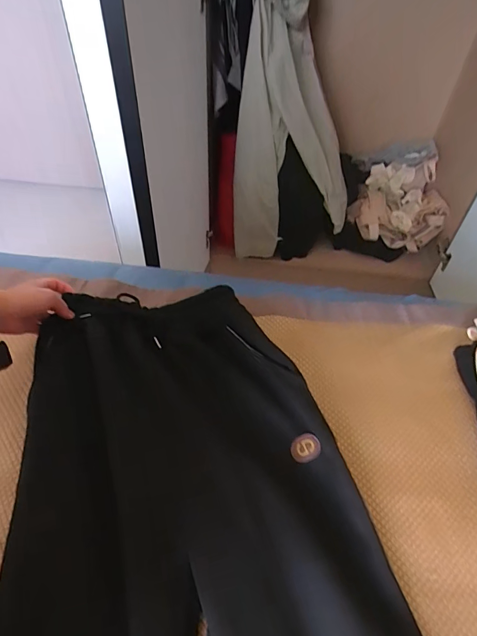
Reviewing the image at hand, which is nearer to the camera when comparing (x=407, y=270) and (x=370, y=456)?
(x=370, y=456)

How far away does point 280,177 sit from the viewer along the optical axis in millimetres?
1094

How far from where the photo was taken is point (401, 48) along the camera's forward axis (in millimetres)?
1339

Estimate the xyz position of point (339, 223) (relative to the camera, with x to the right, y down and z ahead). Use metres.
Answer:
(0.317, -0.285, 1.244)

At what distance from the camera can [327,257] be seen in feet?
4.33

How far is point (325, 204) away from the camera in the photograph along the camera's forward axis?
1187mm

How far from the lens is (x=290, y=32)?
93.1 centimetres

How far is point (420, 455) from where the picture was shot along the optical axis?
455 millimetres

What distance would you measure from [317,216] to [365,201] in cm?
19.0

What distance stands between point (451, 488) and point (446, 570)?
0.09 meters

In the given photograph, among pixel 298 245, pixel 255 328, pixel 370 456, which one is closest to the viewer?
pixel 370 456

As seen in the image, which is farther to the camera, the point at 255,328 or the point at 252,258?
the point at 252,258

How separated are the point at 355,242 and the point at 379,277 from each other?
0.15 meters

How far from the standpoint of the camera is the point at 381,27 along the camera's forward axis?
4.242ft

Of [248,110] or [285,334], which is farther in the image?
[248,110]

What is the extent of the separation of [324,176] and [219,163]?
0.29m

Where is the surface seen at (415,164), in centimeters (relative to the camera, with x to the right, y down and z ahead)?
(58.2, -49.4, 133.1)

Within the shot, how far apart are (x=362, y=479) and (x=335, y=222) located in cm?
94.5

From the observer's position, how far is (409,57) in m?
1.34

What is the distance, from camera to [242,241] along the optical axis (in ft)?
4.10

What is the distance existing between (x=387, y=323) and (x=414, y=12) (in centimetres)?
118.5

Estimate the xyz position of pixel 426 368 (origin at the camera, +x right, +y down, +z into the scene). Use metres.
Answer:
(0.265, 0.073, 0.540)

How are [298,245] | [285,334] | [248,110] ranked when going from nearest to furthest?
[285,334] < [248,110] < [298,245]
